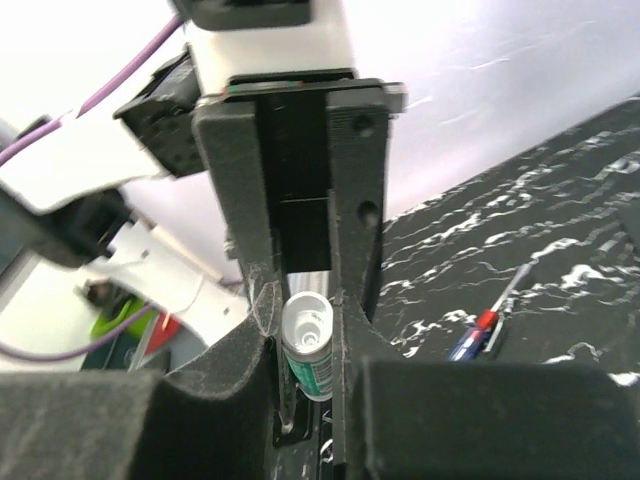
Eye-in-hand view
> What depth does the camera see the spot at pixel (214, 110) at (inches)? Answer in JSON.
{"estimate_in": 6.0}
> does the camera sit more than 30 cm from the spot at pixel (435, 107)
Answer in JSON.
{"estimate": true}
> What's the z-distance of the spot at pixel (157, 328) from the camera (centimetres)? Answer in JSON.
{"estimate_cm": 106.4}
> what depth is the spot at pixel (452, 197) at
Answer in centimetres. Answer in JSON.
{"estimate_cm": 69.5}
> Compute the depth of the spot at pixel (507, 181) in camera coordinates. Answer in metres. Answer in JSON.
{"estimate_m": 0.640}
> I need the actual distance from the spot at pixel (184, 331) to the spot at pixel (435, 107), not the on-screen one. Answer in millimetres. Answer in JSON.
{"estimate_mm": 704}
